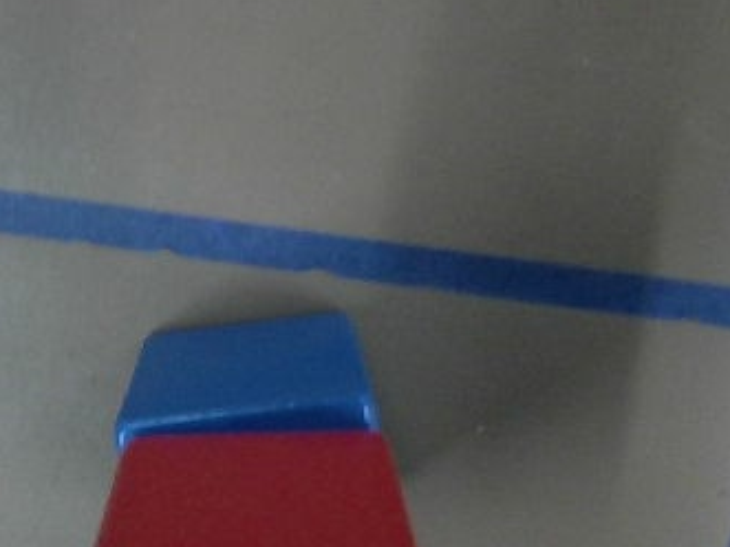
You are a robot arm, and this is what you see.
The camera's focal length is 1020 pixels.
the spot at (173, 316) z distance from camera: 9.3 inches
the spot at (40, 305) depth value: 9.1 inches
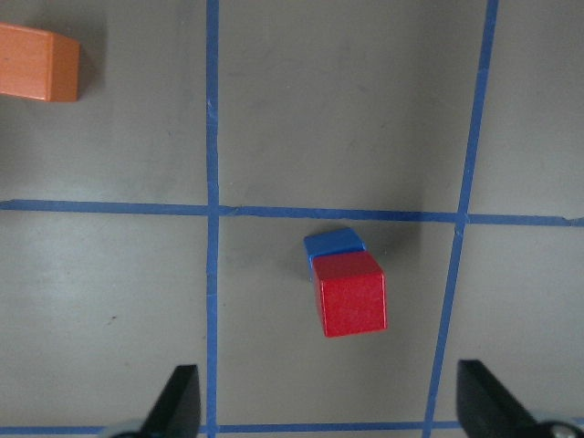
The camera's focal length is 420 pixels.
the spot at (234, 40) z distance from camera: 14.0 inches
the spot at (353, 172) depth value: 15.5 inches
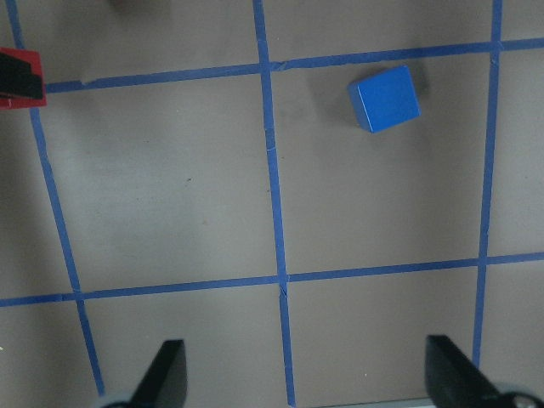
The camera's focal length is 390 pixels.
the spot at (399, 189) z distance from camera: 17.5 inches
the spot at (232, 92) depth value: 16.3 inches
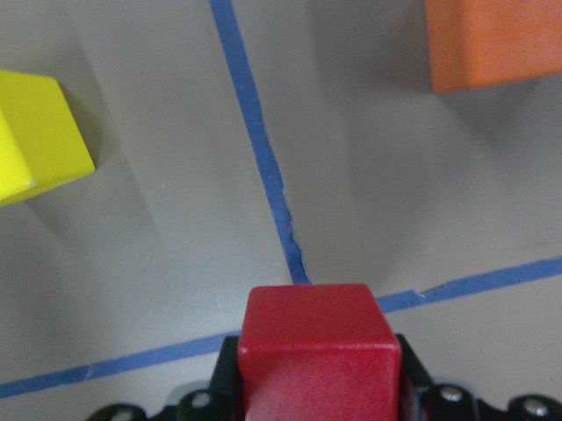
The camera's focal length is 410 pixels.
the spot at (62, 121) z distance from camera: 7.5 inches
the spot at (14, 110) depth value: 6.4 inches
